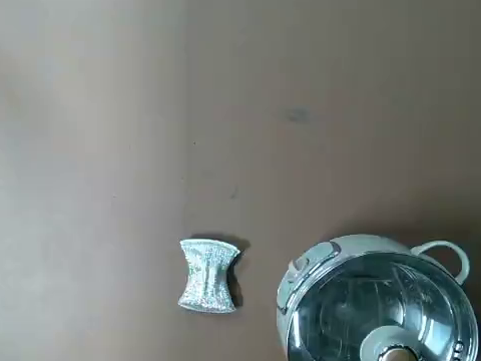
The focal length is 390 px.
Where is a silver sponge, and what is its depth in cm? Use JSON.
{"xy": [209, 276], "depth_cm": 61.0}
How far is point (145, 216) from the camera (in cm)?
61.9
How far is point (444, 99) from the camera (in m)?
0.567
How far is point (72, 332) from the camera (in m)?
0.654
